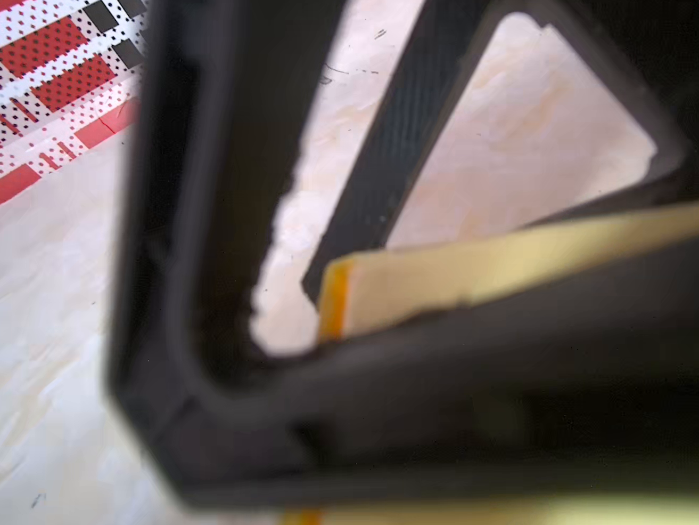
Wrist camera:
| sensor-to-spot at pixel column 55, row 164 distance | 41.9 cm |
| the spot at pixel column 105, row 9 observed depth | 38.9 cm |
| the spot at pixel column 14, row 468 z-depth | 18.2 cm |
| lens-to-spot at pixel column 51, row 350 distance | 22.0 cm |
| the spot at pixel column 24, row 40 or the spot at pixel column 393, row 152 nearer camera | the spot at pixel column 393, row 152 |
